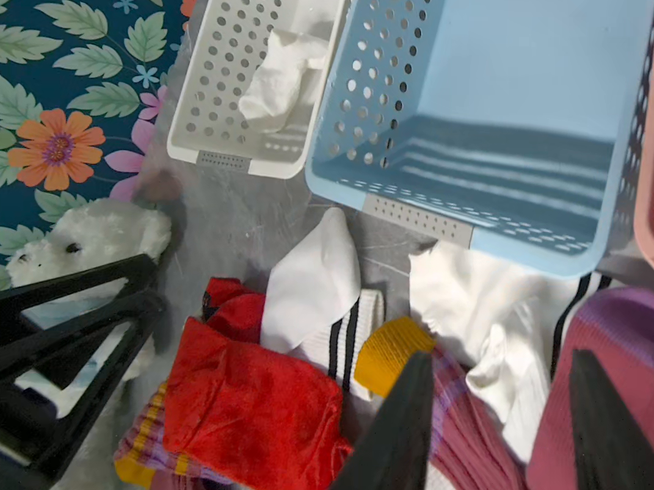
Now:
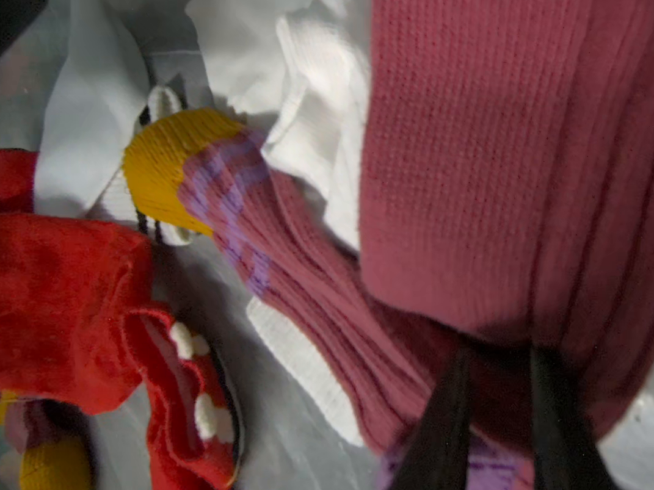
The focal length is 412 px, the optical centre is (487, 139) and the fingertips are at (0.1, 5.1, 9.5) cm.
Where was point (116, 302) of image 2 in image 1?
[326, 435]
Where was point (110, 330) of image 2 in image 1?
[319, 455]
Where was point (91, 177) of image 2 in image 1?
[302, 327]
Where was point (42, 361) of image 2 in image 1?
[252, 460]
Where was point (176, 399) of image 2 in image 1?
out of view
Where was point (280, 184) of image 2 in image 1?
[474, 402]
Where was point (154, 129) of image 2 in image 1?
[382, 332]
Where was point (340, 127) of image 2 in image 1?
[519, 387]
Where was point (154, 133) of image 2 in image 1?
[383, 337]
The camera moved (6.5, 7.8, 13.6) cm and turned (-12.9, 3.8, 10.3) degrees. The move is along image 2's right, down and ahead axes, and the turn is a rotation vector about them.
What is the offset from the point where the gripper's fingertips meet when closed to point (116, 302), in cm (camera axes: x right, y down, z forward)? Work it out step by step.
Match in image 1: (326, 435)
Lens distortion: small
Without the rotation = (326, 435) rotated by (12.9, -3.8, -10.3) degrees = (359, 340)
Disparity in x = 359 - 116 = 243 px
Pixels from centre = 359 - 487 = -128 px
Depth = (focal length × move right - pixels from centre × move ahead) / disparity = (412 × 6.5 - (-128) × 13.6) / 243 = (2678 - (-1740.8)) / 243 = 4418.8 / 243 = 18.2 cm
Right of the camera ≈ -16.5 cm
Down from the camera ≈ 6.8 cm
Offset = (right, down, depth) - fingertips = (-16.5, 6.8, 18.2) - (0.1, 5.1, 9.5) = (-16.6, 1.7, 8.7) cm
Is that point where the fingertips would close? no
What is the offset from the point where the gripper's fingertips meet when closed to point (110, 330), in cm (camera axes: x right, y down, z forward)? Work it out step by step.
Match in image 1: (319, 455)
Lens distortion: small
Without the rotation = (319, 455) rotated by (12.9, -3.8, -10.3) degrees = (357, 356)
Disparity in x = 357 - 110 = 247 px
Pixels from centre = 357 - 487 = -130 px
Depth = (focal length × move right - pixels from centre × move ahead) / disparity = (412 × 6.5 - (-130) × 13.6) / 247 = (2678 - (-1768)) / 247 = 4446 / 247 = 18.0 cm
Right of the camera ≈ -16.6 cm
Down from the camera ≈ 7.8 cm
Offset = (right, down, depth) - fingertips = (-16.6, 7.8, 18.0) - (0.1, 5.1, 9.5) = (-16.7, 2.7, 8.5) cm
Is that point where the fingertips would close? no
